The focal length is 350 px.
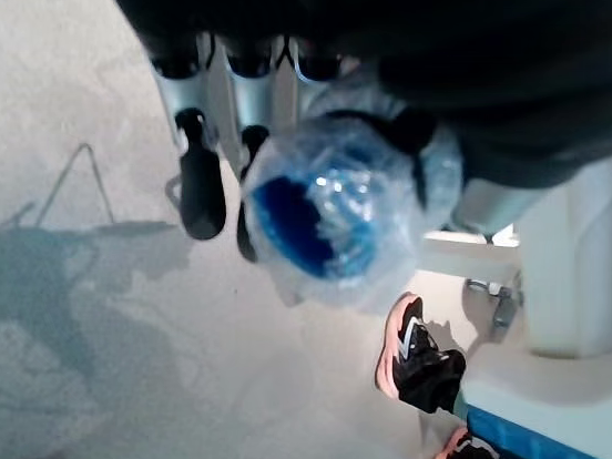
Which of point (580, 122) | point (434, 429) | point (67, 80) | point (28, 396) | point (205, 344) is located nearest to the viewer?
point (580, 122)

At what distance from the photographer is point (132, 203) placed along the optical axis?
512 mm

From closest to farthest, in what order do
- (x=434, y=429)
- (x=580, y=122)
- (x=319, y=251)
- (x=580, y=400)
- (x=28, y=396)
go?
(x=580, y=122), (x=319, y=251), (x=580, y=400), (x=28, y=396), (x=434, y=429)

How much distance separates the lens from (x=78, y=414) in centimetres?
44.5

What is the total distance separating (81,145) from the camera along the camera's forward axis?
0.476 meters

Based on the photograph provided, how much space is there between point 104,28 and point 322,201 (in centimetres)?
54.9

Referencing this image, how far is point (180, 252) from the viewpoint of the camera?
55.3cm

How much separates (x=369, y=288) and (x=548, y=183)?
5.6cm

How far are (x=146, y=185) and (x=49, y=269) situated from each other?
0.172m

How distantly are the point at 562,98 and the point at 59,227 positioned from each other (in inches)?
21.23

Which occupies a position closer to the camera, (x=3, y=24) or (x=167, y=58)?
(x=167, y=58)

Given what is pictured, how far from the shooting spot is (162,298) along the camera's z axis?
0.533 m

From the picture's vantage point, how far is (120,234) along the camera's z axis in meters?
0.500

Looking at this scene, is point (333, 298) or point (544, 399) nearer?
point (333, 298)

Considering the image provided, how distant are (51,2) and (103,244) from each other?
1.024 feet

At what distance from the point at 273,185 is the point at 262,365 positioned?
595mm

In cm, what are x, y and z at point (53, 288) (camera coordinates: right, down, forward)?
(-33.1, 7.8, 44.8)

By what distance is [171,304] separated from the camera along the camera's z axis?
21.30 inches

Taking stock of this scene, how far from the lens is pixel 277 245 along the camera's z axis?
4.48 inches

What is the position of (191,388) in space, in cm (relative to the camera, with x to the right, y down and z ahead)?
(-18.7, 26.0, 54.6)

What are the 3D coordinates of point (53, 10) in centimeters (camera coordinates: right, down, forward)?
(-32.2, -27.8, 46.2)

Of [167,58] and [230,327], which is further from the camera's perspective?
[230,327]

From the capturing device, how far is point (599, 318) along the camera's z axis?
240 mm
